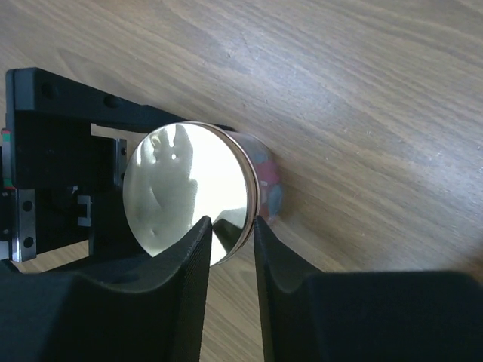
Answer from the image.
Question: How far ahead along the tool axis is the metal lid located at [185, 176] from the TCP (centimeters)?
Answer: 2.4

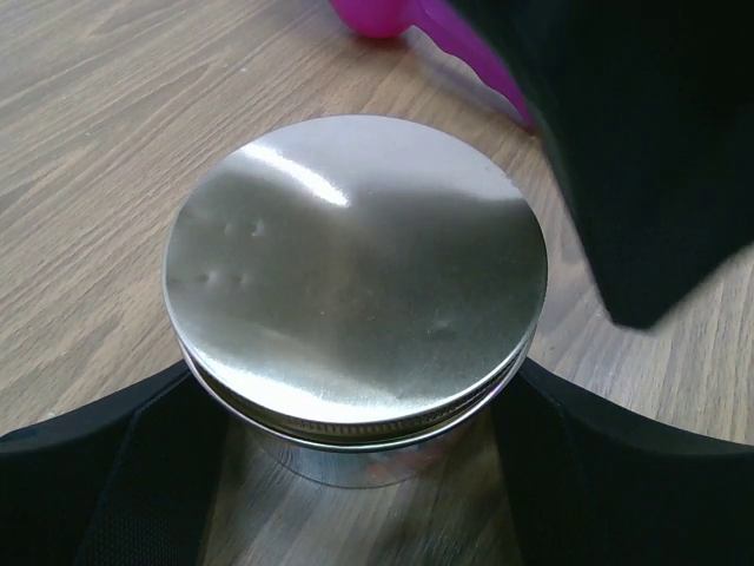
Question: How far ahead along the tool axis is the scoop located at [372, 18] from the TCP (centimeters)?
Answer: 18.2

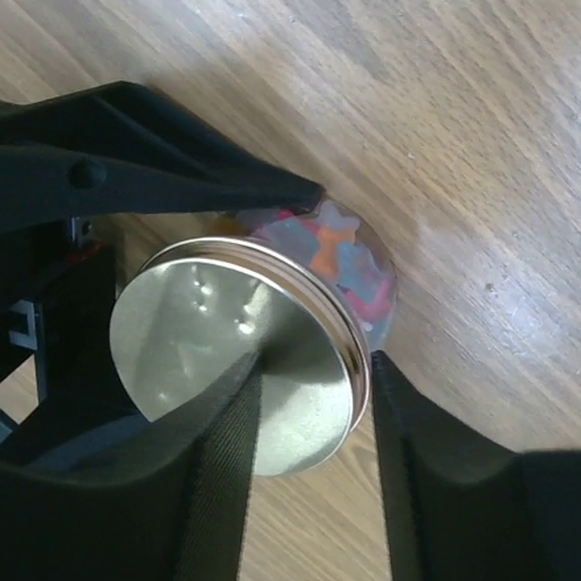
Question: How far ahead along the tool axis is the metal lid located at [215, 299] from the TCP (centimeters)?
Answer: 1.1

